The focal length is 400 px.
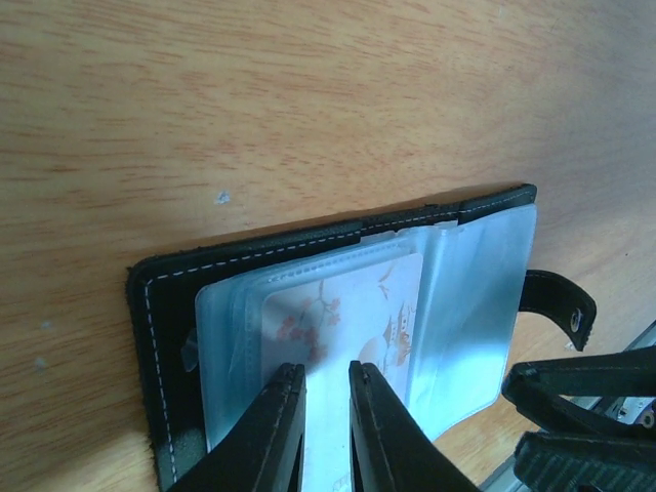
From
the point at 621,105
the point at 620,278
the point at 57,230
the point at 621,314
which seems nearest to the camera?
the point at 57,230

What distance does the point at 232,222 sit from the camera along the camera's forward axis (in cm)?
8.6

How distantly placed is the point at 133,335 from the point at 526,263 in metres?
0.145

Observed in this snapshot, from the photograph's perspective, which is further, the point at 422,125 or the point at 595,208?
the point at 595,208

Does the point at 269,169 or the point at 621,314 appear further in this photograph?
the point at 621,314

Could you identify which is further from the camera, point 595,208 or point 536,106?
point 595,208

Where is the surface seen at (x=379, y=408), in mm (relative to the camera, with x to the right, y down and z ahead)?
(10, 29, 70)

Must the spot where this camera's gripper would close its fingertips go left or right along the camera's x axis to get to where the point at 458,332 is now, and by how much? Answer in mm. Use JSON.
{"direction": "right", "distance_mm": 49}

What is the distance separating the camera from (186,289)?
79mm

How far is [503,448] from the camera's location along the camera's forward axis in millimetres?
262

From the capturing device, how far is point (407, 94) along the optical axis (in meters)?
0.107

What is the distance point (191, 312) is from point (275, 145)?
39 mm

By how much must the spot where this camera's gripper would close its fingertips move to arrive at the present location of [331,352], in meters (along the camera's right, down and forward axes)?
(0.001, -0.006, 0.008)

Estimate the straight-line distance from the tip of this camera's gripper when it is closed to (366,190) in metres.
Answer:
0.051

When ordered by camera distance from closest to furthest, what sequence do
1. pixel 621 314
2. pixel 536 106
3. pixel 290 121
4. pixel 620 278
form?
1. pixel 290 121
2. pixel 536 106
3. pixel 620 278
4. pixel 621 314

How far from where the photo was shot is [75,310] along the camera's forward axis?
72mm

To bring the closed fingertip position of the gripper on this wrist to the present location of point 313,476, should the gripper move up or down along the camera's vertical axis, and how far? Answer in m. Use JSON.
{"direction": "down", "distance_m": 0.034}

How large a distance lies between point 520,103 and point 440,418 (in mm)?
125

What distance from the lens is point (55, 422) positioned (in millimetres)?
76

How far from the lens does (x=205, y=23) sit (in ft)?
0.231

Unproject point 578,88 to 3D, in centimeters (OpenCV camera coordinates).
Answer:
(10.7, -6.5, 16.8)

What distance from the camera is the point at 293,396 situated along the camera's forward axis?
7.9 centimetres

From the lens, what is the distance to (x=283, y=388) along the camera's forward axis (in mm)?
79

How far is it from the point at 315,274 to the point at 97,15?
2.44 inches

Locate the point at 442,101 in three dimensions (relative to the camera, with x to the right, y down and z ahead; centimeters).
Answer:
(3.4, -4.1, 11.6)

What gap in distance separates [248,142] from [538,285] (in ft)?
0.470
